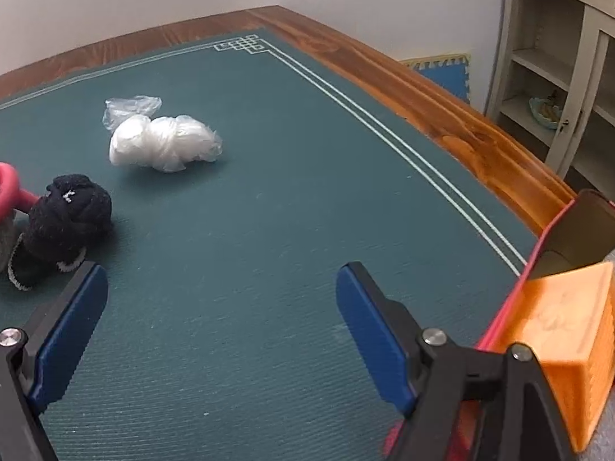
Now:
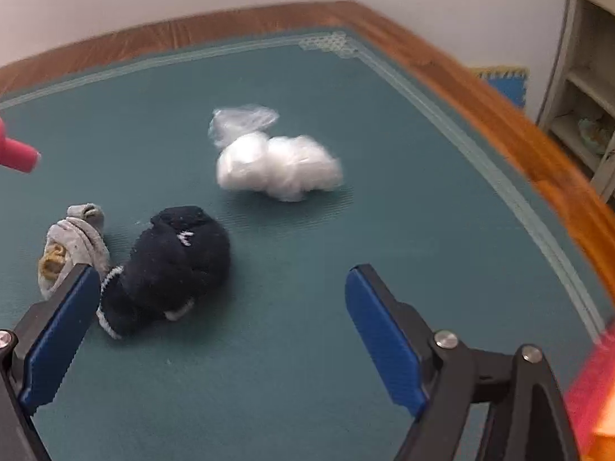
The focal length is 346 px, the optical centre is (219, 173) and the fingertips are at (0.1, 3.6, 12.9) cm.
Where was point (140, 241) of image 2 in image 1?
[36, 205]
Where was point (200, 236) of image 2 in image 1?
[81, 196]
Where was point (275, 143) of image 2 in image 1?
[156, 122]
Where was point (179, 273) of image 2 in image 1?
[60, 224]
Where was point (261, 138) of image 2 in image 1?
[143, 119]
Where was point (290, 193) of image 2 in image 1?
[170, 163]
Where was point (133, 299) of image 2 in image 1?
[32, 254]
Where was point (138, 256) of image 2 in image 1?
[33, 215]
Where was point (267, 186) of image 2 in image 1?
[150, 159]
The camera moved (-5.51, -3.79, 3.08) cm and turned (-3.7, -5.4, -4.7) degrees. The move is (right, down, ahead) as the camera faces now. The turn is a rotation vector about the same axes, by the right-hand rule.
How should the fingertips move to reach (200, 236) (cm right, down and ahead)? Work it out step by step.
Same point in image 1: (81, 196)
Lens distortion: too large to triangulate
Estimated depth ≈ 17.3 cm
Right of the camera = (x − centre x) × depth / focal length = (200 − 219) × 17.3 / 346 = -0.9 cm
Down from the camera = (y − centre y) × depth / focal length = (236 − 173) × 17.3 / 346 = 3.2 cm
Offset = (right, down, depth) − fingertips = (-0.9, 3.2, 17.3) − (0.1, 3.6, 12.9) = (-1.0, -0.4, 4.4) cm
If I closed now, would that point be between the fingertips? no
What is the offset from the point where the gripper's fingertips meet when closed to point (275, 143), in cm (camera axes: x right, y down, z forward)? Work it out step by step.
Same point in image 1: (156, 122)
Lens distortion: small
Corrected for the turn = (156, 122) rotated by (3.7, 5.4, 4.7) degrees = (194, 96)
Disparity in x = 194 − 275 = -81 px
Pixels from centre = 194 − 219 = -25 px
Depth = (focal length × move right − pixels from centre × move ahead) / disparity = (346 × (-5.51) − (-25) × 3.08) / (-81) = (-1906.46 − (-77)) / (-81) = -1829.46 / (-81) = 22.6 cm
Right of the camera = (x − centre x) × depth / focal length = (275 − 219) × 22.6 / 346 = 3.7 cm
Down from the camera = (y − centre y) × depth / focal length = (143 − 173) × 22.6 / 346 = -2.0 cm
Offset = (right, down, depth) − fingertips = (3.7, -2.0, 22.6) − (0.1, 3.6, 12.9) = (3.6, -5.6, 9.7) cm
If I closed now, would that point be between the fingertips? no
